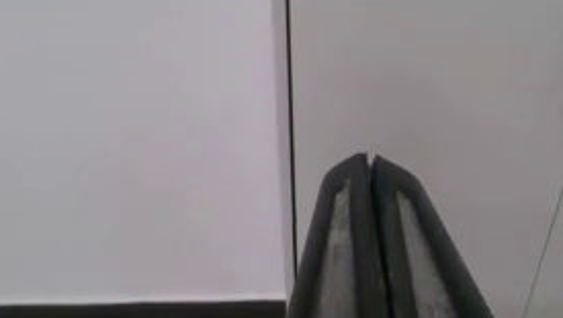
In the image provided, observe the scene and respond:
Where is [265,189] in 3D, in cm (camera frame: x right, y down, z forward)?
(-2.0, 4.1, 87.3)

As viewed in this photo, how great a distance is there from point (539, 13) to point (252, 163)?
46.7 cm

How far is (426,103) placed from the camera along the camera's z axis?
0.495m

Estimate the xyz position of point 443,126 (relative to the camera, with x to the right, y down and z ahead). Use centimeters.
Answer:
(12.4, -2.4, 50.9)

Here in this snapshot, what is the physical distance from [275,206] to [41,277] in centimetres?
37.1

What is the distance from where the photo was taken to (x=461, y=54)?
47.2cm

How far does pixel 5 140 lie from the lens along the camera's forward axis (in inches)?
33.08

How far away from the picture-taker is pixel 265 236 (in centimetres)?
93.3

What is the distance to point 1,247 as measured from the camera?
95.2 centimetres

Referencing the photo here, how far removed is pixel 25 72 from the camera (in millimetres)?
786

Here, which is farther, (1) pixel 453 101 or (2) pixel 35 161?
(2) pixel 35 161

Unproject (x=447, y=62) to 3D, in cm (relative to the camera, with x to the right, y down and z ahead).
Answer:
(11.8, -6.8, 47.6)

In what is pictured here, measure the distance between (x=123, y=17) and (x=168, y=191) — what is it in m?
0.243

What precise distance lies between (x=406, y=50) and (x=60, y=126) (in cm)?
50.5

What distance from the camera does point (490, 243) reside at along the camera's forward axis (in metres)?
0.590

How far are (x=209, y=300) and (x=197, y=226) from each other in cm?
14.6

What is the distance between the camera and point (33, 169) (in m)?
0.869

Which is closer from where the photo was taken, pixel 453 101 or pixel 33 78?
pixel 453 101

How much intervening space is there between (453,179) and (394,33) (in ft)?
0.474

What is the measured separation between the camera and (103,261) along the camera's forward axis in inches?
38.15
